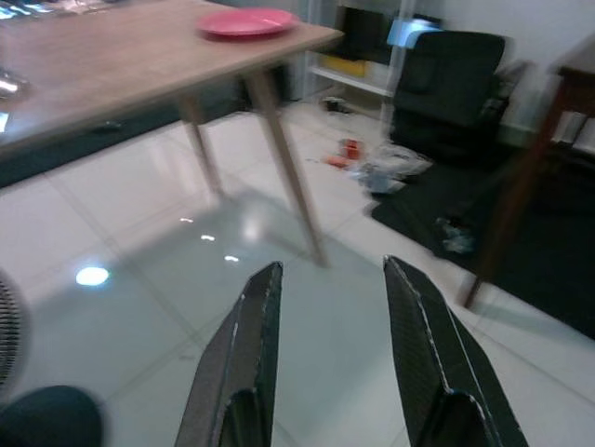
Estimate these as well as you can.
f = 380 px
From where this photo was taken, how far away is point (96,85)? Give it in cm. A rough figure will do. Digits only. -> 55
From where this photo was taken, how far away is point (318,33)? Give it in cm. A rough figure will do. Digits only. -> 76
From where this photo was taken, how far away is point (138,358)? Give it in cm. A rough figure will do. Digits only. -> 91
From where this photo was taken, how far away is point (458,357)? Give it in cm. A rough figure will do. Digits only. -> 7
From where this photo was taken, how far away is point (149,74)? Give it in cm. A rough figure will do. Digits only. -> 58
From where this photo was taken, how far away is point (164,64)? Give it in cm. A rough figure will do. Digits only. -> 62
